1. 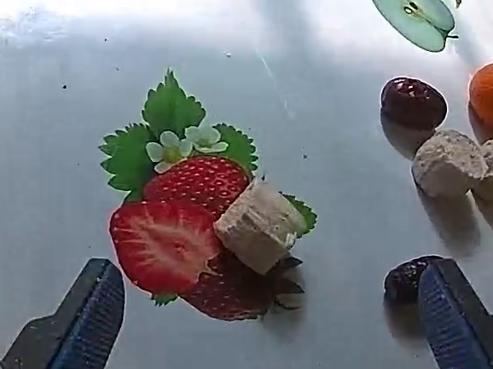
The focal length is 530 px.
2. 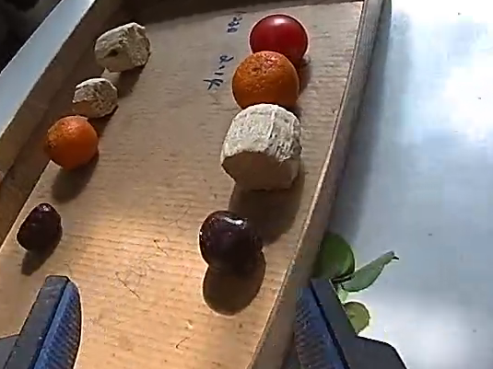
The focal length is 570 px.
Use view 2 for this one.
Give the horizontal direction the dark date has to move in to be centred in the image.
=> right
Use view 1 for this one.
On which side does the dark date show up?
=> right
